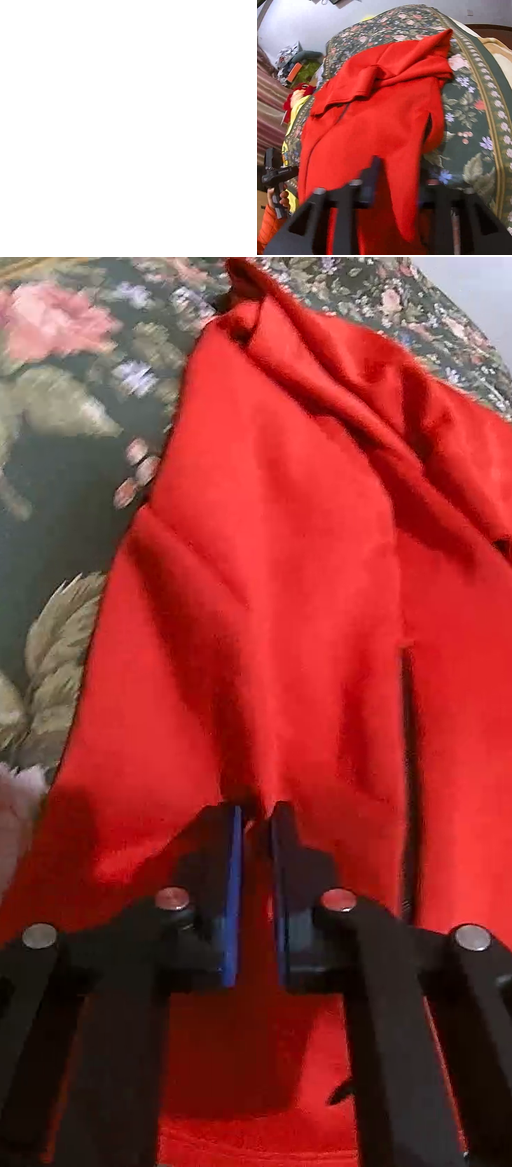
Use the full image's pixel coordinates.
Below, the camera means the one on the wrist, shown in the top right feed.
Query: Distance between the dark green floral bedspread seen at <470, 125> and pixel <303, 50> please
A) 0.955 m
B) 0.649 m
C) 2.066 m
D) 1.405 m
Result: C
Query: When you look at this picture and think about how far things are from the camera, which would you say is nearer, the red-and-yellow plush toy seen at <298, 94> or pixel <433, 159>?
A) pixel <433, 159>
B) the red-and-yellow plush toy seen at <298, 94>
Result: A
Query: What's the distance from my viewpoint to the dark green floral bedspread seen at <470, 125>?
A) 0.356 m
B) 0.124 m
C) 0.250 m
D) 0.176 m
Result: B
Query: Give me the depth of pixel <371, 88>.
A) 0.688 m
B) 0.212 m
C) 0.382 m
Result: B
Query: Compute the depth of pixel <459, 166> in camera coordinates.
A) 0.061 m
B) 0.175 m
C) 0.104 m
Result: C
